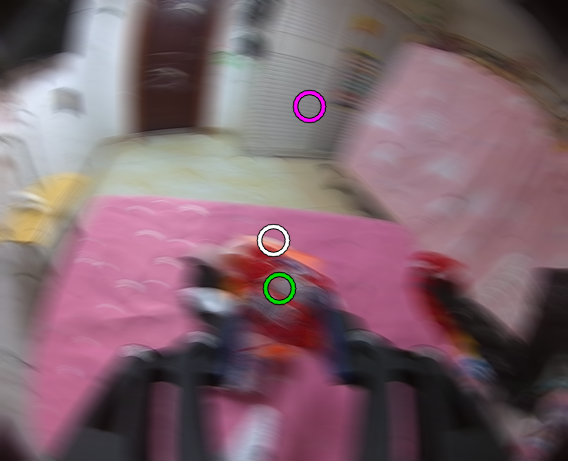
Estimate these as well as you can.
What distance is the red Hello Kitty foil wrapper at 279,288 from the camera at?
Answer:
10.9 centimetres
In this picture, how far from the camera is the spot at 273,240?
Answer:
28.5 centimetres
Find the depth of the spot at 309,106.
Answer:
184.6 centimetres
